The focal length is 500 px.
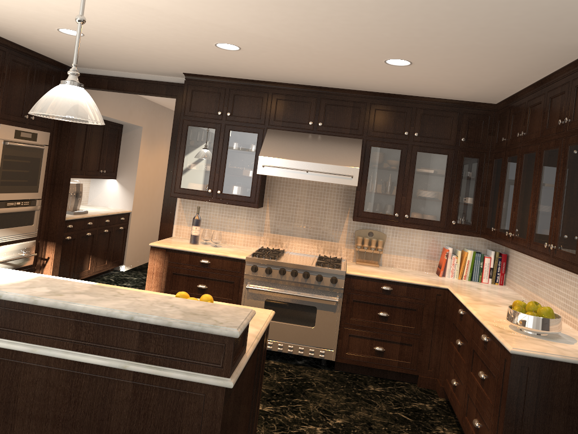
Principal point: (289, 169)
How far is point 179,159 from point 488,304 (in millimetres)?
3093

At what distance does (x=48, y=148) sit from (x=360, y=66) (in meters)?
3.47

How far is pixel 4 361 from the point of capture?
1.95 m

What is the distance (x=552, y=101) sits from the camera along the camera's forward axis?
338 cm

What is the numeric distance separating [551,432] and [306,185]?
119 inches

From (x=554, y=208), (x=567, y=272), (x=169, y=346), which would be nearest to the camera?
(x=169, y=346)

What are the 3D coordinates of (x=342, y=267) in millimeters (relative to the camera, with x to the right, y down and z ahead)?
(503, 905, 4648)

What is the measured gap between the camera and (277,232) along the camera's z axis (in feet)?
16.9

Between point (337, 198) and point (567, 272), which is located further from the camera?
point (337, 198)

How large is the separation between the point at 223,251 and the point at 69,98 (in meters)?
2.81

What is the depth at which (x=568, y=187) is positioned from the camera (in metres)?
2.97

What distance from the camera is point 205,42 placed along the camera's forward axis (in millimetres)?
3684

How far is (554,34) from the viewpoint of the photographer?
2628 millimetres

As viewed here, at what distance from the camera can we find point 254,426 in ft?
8.92

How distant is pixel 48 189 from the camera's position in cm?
535

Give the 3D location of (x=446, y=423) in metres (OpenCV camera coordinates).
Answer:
(1.17, 1.89, 3.71)

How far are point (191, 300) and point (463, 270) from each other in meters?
3.36

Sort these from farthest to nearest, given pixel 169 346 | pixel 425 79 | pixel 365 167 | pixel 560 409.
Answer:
pixel 365 167, pixel 425 79, pixel 560 409, pixel 169 346

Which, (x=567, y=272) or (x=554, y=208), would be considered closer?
(x=554, y=208)

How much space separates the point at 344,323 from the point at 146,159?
4516mm

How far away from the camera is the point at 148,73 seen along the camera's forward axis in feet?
17.4

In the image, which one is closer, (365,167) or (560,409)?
(560,409)

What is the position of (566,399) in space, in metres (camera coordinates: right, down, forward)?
(1.48, 1.22, 2.65)
